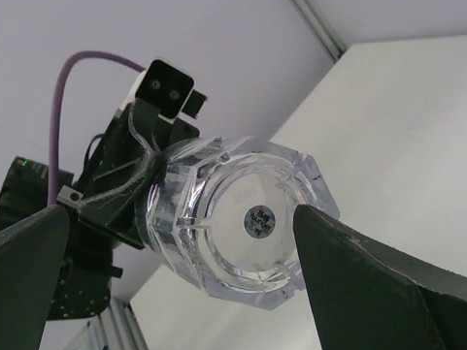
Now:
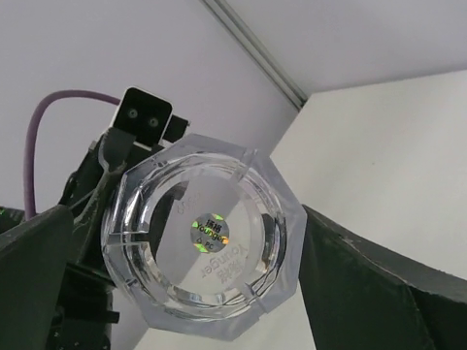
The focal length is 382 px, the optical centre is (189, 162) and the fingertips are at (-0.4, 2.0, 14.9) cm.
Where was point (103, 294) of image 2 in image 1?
[109, 250]
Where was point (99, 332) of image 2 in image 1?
[102, 283]
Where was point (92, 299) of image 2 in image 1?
[98, 253]
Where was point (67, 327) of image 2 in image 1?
[74, 275]
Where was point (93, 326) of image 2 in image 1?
[98, 277]
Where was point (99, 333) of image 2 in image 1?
[102, 284]
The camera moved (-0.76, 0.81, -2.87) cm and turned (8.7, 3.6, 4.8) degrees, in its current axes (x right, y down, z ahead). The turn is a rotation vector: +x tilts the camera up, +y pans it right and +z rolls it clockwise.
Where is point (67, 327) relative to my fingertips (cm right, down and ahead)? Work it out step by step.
Same point in image 1: (74, 275)
Lens distortion: small
Without the rotation = (74, 275) rotated by (-8.7, -3.6, -4.8) degrees = (52, 356)
Parallax in y = 356 − 327 = 29 px
Pixels from centre = 356 − 162 = 194 px
Depth = (focal length × move down − pixels from centre × move ahead) / parallax = (382 × 0.81 − 194 × (-2.87)) / 29 = (309.42 − (-556.78)) / 29 = 866.2 / 29 = 29.9 cm
Right of the camera ≈ -9.6 cm
Down from the camera ≈ 13.1 cm
From the fingertips = (right, down, depth) − fingertips = (-9.6, 13.1, 29.9) − (-0.4, 2.0, 14.9) = (-9.2, 11.1, 15.0) cm
Would closing now pinch that exact spot? no
